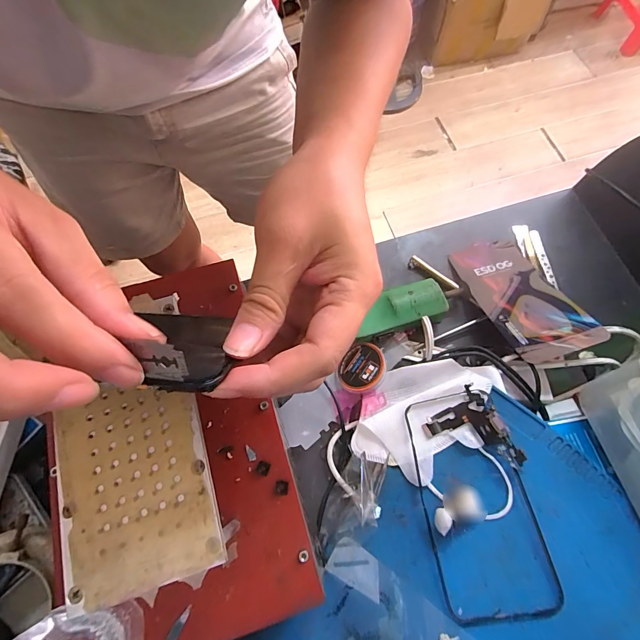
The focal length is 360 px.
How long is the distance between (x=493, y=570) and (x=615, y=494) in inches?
4.14

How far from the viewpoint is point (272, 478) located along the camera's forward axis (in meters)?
0.250

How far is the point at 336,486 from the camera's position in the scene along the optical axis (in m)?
0.317

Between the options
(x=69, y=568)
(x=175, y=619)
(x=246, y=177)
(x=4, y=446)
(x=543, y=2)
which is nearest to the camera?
(x=69, y=568)

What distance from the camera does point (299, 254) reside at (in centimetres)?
18.2

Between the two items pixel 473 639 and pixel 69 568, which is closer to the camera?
pixel 69 568

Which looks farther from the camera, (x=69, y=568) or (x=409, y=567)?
(x=409, y=567)

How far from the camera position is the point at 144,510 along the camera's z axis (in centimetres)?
19.5

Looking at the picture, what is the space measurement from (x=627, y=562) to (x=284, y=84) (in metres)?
0.620

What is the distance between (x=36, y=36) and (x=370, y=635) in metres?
0.466

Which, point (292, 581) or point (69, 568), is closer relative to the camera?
point (69, 568)

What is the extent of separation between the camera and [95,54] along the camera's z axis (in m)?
0.259

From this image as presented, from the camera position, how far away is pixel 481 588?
0.245 m

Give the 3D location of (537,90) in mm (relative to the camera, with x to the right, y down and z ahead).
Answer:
(984, -1039, 1627)

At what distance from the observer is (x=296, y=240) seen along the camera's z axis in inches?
7.07

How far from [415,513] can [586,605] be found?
11.1cm

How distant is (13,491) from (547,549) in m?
0.406

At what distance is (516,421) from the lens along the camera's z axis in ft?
0.949

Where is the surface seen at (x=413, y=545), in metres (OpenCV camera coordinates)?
(0.070, 0.170, 0.271)

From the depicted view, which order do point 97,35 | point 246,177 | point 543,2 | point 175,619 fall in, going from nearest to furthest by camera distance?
point 175,619 → point 97,35 → point 246,177 → point 543,2

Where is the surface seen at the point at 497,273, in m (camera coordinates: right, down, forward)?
(0.190, -0.050, 0.386)

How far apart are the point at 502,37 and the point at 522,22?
82 millimetres

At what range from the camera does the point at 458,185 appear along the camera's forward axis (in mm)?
1437
